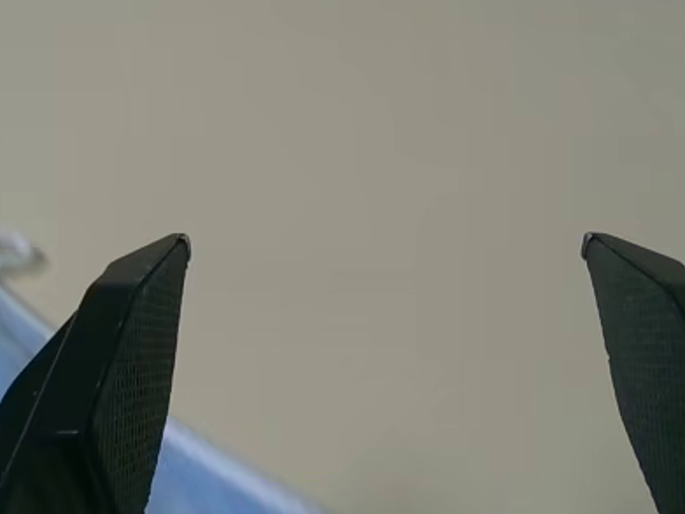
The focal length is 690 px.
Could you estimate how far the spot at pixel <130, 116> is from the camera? 34.4 centimeters
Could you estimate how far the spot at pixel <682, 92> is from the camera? 35.1 centimeters
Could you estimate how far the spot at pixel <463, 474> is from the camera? 24.4 centimeters
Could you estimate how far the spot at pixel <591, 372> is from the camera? 26.4 centimeters
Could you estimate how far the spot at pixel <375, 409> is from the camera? 25.7 centimeters
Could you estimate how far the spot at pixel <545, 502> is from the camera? 23.9 centimeters
